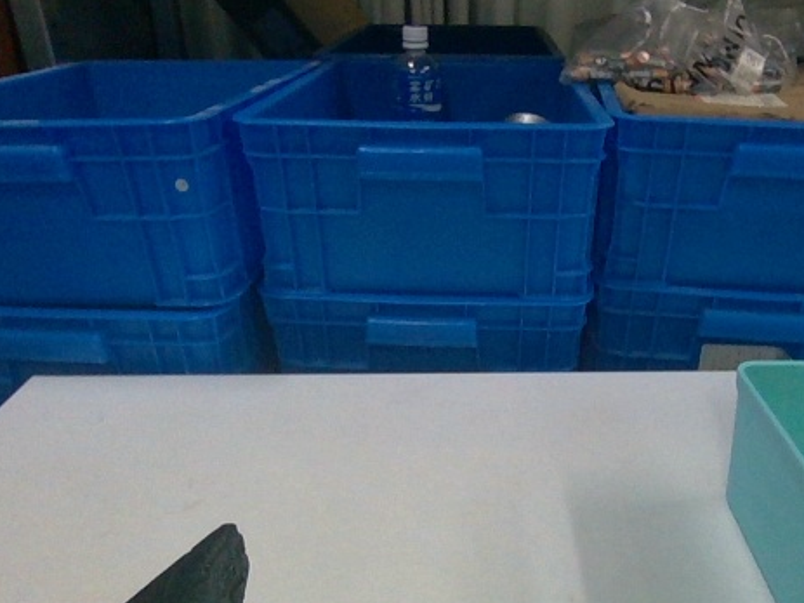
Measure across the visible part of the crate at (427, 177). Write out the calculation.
Actual size ≈ 28.6 cm
Edges: (255, 176), (595, 179)
Apparent size = sqrt((595 - 255)^2 + (179 - 176)^2) = 340 px
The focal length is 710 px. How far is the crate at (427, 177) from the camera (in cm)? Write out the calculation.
Depth = focal length * actual size / apparent size = 710 * 28.6 / 340 = 59.7 cm
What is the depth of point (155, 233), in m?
0.572
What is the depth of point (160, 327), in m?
0.606
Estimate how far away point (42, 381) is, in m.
0.601
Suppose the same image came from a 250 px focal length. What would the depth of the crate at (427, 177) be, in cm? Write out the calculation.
Depth = focal length * actual size / apparent size = 250 * 28.6 / 340 = 21.0 cm
